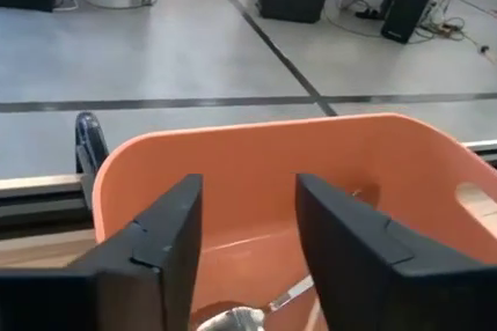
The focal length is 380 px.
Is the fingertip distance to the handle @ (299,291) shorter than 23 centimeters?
yes

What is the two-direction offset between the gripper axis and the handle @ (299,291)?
3.3 centimeters right, 9.7 centimeters down

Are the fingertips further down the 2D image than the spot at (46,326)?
no

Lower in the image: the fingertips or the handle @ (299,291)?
the handle @ (299,291)

